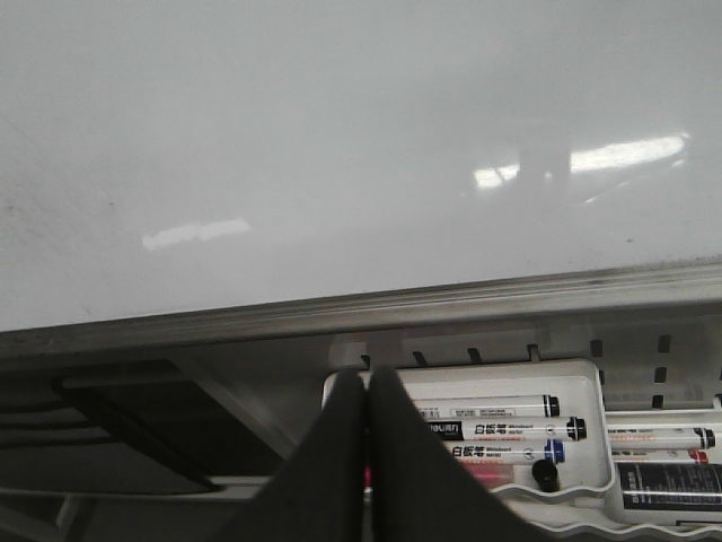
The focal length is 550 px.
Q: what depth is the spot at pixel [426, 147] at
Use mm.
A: 260 mm
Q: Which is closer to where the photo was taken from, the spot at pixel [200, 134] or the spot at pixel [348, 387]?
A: the spot at pixel [348, 387]
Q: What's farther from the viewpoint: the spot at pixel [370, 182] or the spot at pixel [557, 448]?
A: the spot at pixel [557, 448]
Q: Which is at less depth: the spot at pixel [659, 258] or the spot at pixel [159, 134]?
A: the spot at pixel [659, 258]
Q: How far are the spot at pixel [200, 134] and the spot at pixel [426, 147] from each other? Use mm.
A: 123 mm
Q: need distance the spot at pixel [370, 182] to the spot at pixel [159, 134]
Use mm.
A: 122 mm
